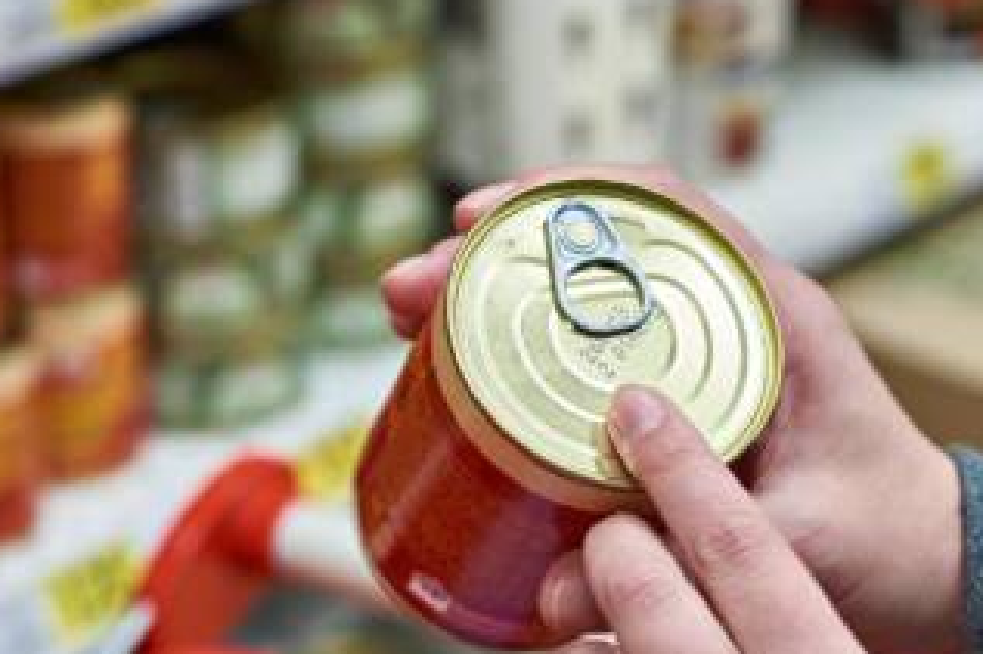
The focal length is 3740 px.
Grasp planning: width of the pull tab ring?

0.8 in

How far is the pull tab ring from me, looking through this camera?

35.0 in

